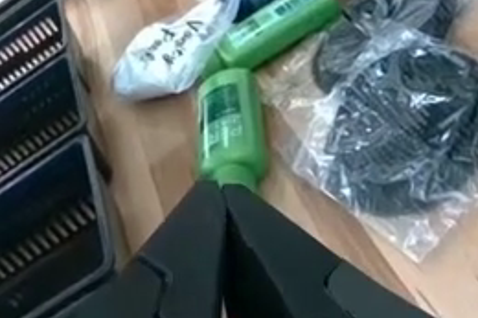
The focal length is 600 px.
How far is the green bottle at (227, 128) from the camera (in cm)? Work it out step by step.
Real span ≈ 3.6 cm
Endpoints: (200, 128), (262, 129)
Span in the image = sqrt((262 - 200)^2 + (129 - 128)^2) = 62 px
Depth = focal length * real span / span in the image = 600 * 3.6 / 62 = 34.8 cm
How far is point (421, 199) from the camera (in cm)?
25.1
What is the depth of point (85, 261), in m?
0.347
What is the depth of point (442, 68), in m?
0.289
